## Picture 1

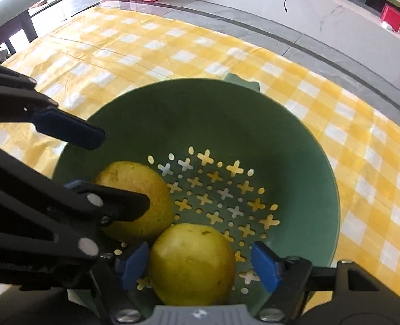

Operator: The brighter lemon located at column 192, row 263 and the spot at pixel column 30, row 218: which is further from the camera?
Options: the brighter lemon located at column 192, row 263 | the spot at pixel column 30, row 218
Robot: the brighter lemon located at column 192, row 263
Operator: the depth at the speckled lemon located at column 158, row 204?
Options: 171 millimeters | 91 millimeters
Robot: 171 millimeters
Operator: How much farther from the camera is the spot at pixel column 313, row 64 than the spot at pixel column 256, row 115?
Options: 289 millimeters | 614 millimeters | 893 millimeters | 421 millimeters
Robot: 893 millimeters
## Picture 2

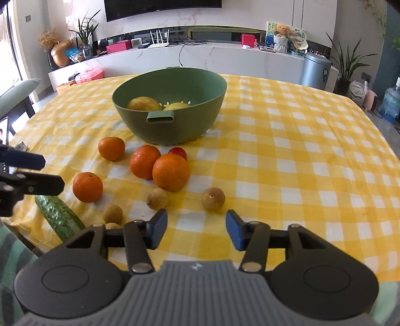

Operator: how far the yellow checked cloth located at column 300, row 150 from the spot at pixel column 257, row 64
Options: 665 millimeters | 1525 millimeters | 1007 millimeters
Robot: 1525 millimeters
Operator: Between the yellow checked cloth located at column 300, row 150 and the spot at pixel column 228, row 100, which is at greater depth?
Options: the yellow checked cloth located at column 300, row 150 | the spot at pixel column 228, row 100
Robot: the spot at pixel column 228, row 100
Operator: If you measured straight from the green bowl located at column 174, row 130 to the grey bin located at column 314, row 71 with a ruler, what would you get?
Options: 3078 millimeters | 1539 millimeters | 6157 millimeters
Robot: 1539 millimeters
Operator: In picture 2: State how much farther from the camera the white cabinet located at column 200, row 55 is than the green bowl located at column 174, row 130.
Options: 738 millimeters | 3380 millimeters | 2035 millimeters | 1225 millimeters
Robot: 1225 millimeters
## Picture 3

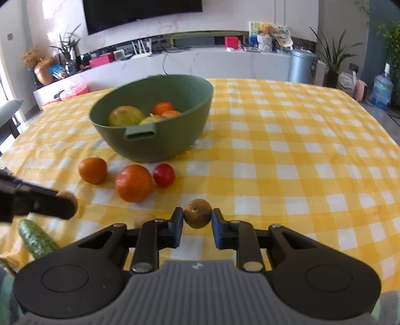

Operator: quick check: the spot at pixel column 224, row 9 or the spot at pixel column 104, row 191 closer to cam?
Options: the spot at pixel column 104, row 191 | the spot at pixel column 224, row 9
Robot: the spot at pixel column 104, row 191
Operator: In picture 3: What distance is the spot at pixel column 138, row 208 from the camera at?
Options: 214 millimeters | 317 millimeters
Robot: 214 millimeters
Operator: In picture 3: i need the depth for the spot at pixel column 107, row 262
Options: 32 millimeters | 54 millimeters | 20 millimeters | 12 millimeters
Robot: 54 millimeters
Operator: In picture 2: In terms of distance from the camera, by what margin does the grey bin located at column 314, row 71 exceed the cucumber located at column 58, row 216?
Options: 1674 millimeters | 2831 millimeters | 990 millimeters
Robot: 990 millimeters
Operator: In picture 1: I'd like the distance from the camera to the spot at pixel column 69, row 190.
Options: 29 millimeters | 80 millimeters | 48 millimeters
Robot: 80 millimeters
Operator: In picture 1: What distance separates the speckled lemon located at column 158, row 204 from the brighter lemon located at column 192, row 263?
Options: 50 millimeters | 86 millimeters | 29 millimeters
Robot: 50 millimeters
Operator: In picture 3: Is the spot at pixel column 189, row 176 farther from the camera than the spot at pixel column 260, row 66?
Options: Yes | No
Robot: No
